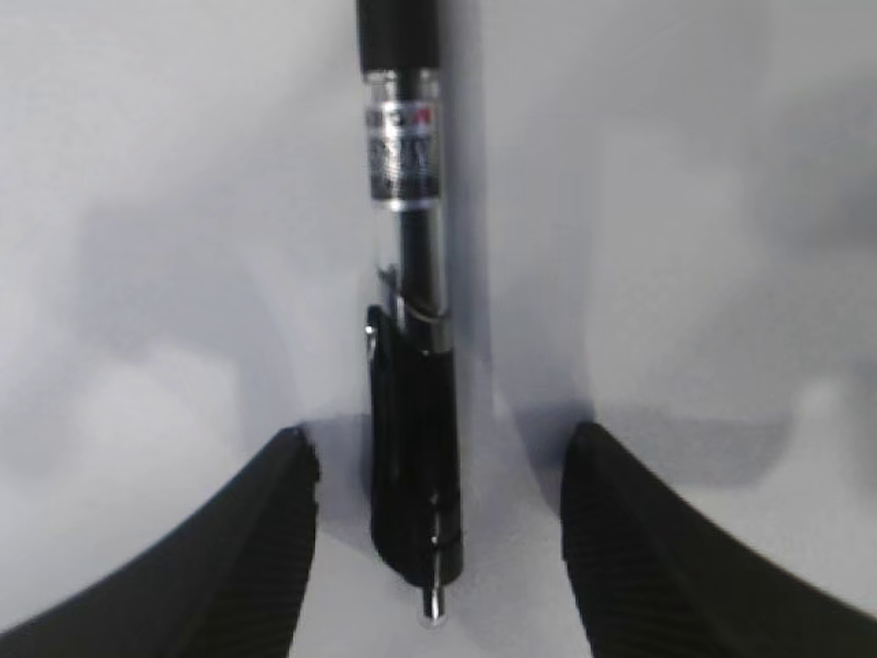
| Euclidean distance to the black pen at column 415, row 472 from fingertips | 1.2 centimetres |
